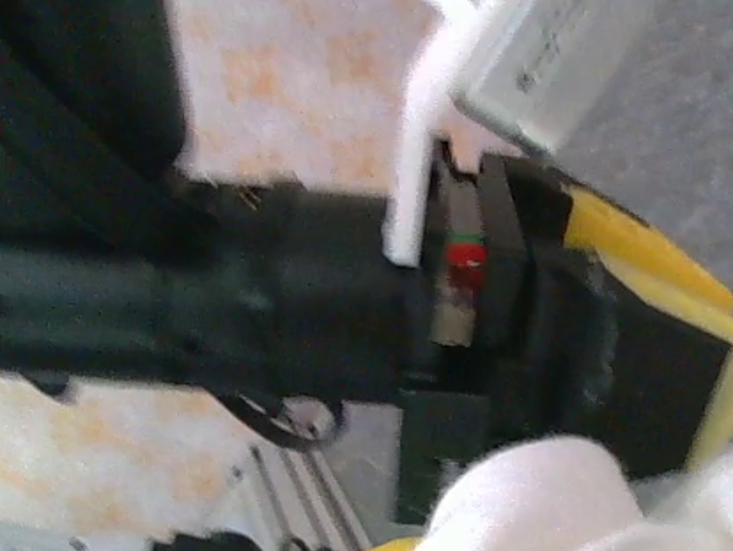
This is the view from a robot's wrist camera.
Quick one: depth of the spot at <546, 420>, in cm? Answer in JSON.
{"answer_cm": 14.6}
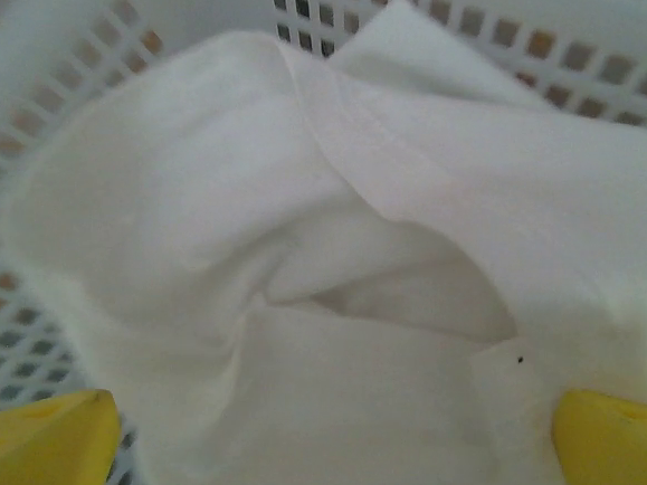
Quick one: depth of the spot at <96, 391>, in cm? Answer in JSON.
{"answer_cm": 8.7}
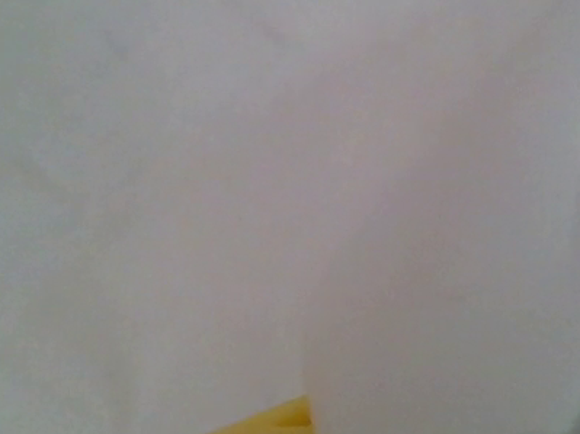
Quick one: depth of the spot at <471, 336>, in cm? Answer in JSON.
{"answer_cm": 17.2}
